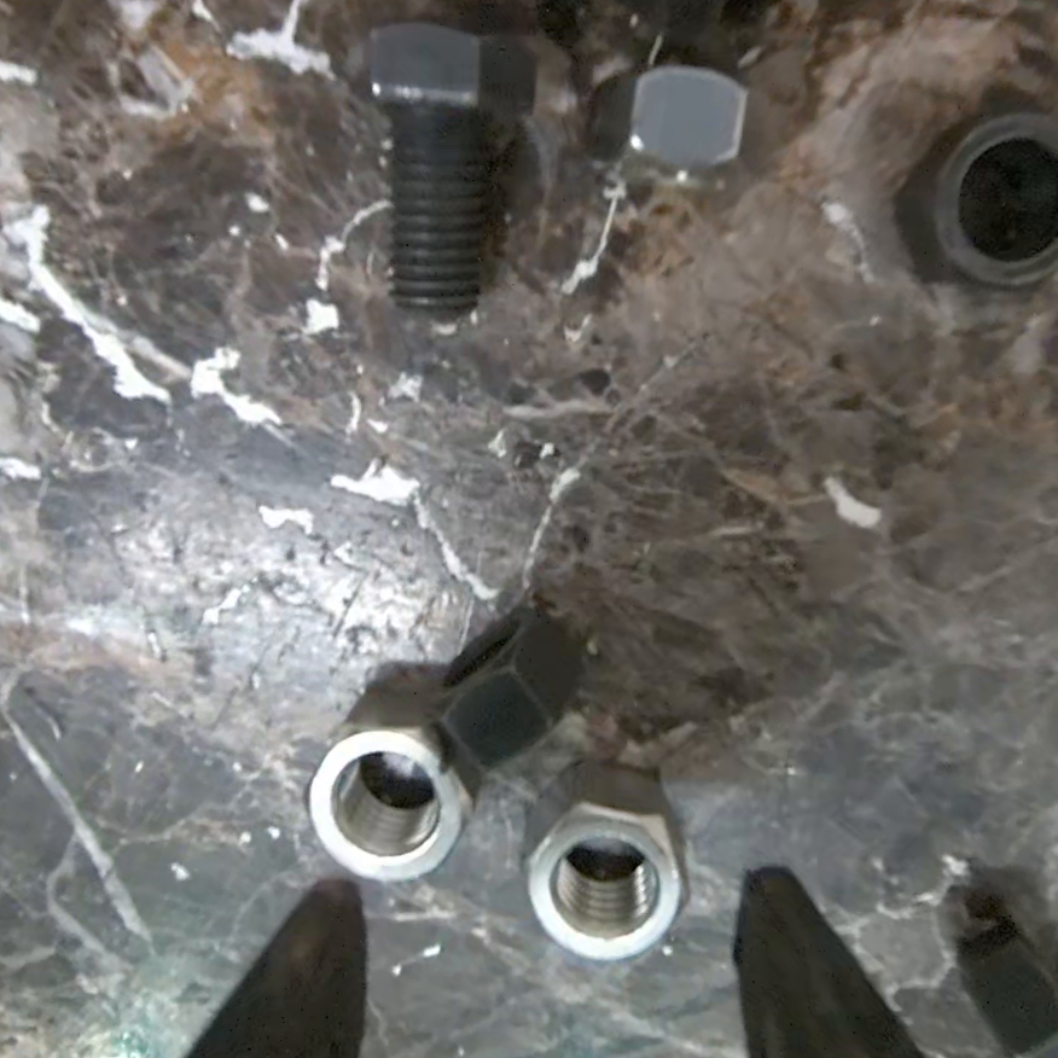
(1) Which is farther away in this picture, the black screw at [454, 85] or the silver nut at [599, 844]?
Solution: I think the silver nut.
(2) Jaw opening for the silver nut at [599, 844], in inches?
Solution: 1.0 inches or so.
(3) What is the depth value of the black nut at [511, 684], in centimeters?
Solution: I'd estimate 11.1 centimeters.
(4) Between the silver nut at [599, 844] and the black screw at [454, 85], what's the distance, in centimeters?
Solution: They're about 10.9 centimeters apart.
